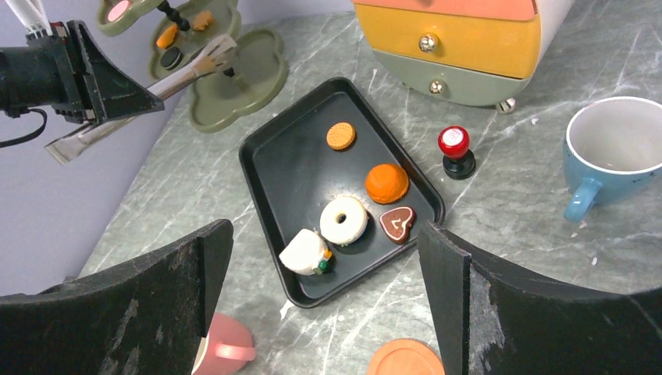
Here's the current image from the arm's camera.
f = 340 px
Advance the TCP 75 millimetres along its approach direction: would it remain short of the blue cup at (612, 144)? -> yes
How much more forward travel do the fingers need to be level with the white doughnut at (341, 230)? Answer in millimetres. -> 167
Measured only along the gripper's pointing direction, how far away from the fingertips is the orange round pastry at (387, 180)? Answer in millimetres. -> 226
For alignment with the orange round pastry at (387, 180), what lateral step should the arm take? Answer in millimetres. Count right as positive. -> 74
Robot, how far forward along the approach axis is the round cookie at (341, 134) from your fingertips? Answer in millimetres. -> 337
Is the blue cup at (612, 144) right of the gripper or left of it? -> right
